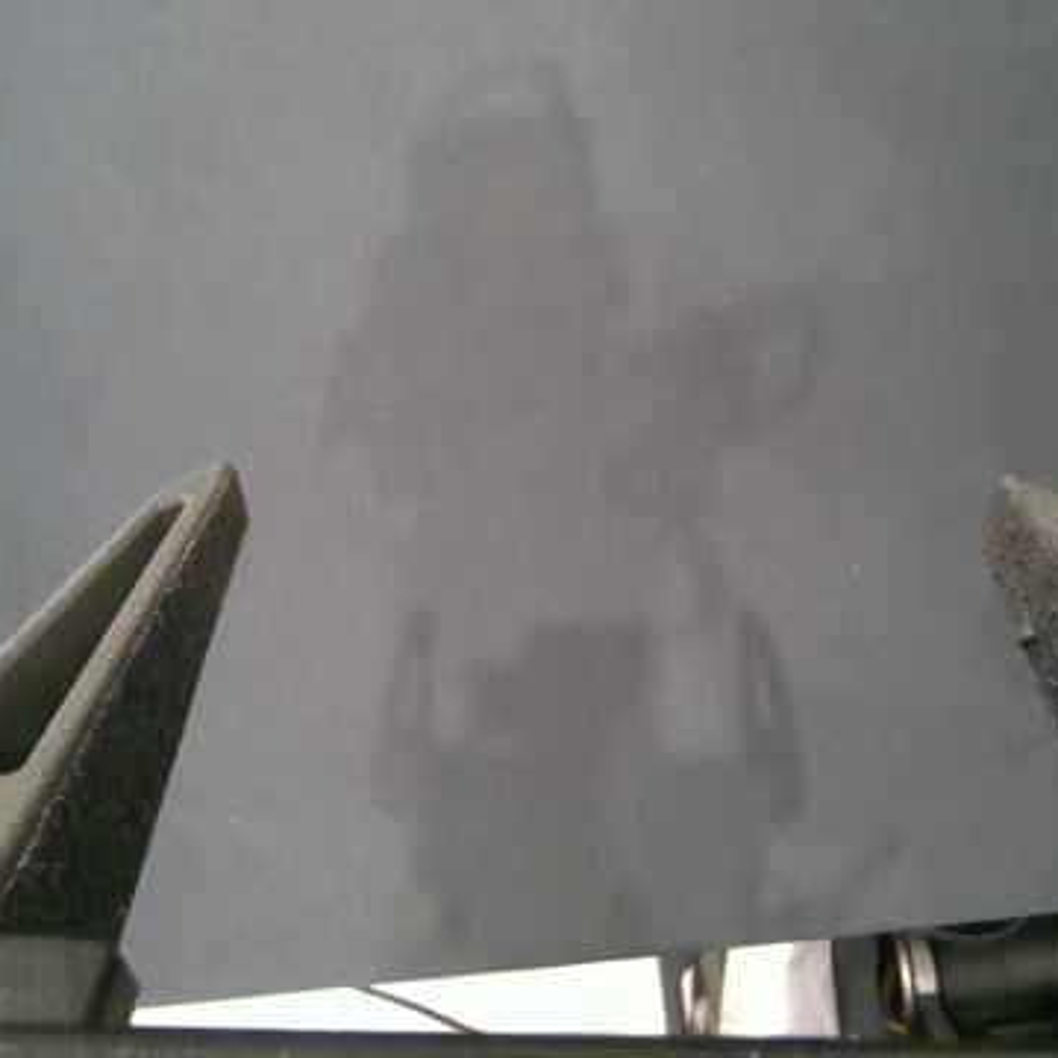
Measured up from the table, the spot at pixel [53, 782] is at 24 centimeters.
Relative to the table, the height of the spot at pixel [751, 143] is 0 centimeters.
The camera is 31 centimeters above the table.
